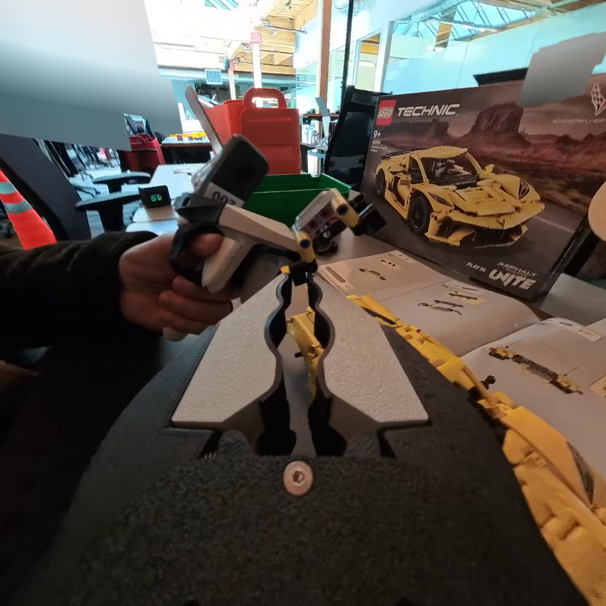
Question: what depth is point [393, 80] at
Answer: approx. 477.7 centimeters

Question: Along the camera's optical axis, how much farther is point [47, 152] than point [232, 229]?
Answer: approx. 245.8 centimeters

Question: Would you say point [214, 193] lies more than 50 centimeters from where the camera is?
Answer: nope

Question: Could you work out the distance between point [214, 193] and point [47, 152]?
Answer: approx. 376.2 centimeters

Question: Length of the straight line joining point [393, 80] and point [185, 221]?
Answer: approx. 638.6 centimeters

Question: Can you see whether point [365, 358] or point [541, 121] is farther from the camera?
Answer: point [541, 121]

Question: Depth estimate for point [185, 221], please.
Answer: approx. 22.9 centimeters

